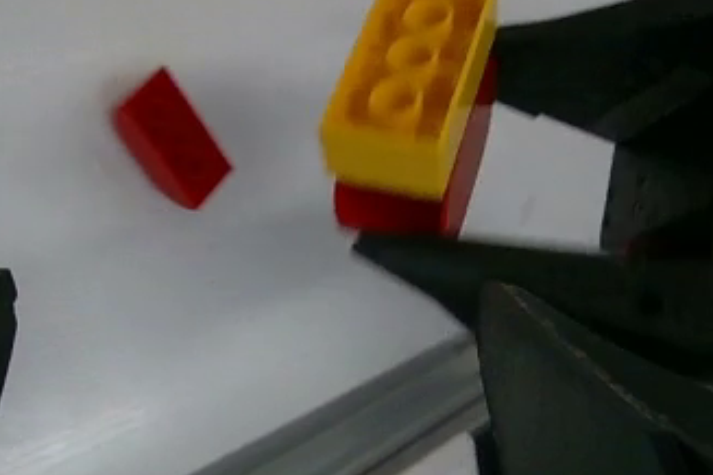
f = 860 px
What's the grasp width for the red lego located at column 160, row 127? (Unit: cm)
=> 3.5 cm
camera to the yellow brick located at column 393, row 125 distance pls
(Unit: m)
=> 0.214 m
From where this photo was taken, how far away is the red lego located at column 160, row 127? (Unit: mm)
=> 395 mm
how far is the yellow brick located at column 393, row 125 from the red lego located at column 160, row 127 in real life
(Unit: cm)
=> 20.0 cm
